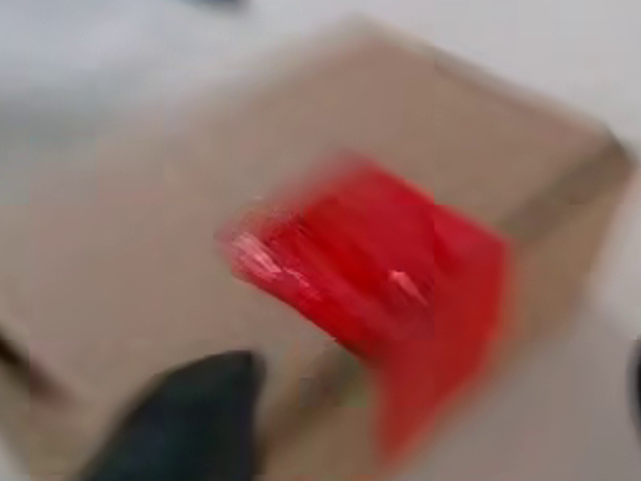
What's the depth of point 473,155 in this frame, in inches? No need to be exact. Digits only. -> 8
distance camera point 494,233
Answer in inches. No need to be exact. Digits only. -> 7
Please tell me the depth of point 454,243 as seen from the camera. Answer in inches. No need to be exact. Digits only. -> 7
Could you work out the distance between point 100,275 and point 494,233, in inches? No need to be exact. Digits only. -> 3
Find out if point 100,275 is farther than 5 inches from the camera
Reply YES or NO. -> YES
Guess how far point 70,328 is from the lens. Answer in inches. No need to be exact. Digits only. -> 7
